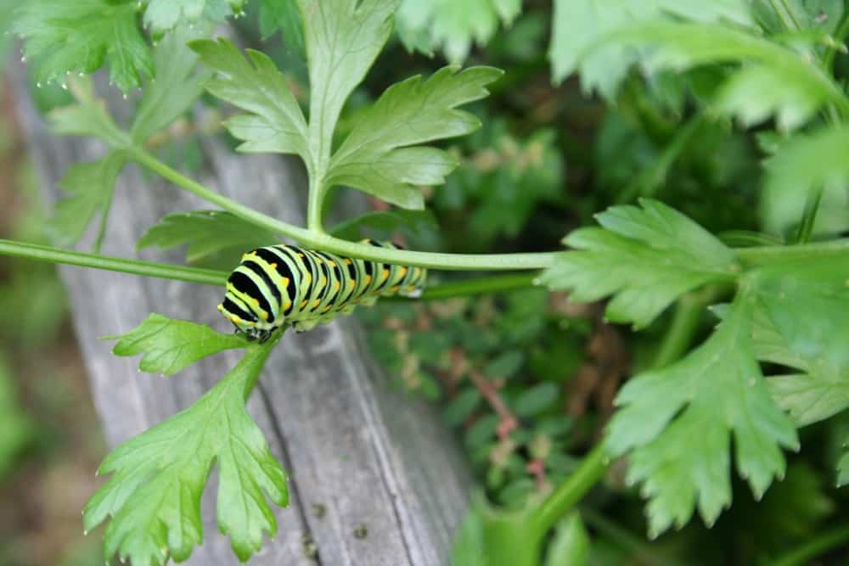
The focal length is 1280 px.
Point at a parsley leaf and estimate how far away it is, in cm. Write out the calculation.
Pixel: (700, 425)
Opposite edges: (649, 530), (753, 301)
Apparent span = √((753 - 649)² + (530 - 301)²) = 252 px
Physical span ≈ 4.3 cm
Distance = focal length × physical span / apparent span = 1280 × 4.3 / 252 = 21.8 cm
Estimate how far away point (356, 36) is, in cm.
24.8
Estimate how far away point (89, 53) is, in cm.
25.9
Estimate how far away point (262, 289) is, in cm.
23.7
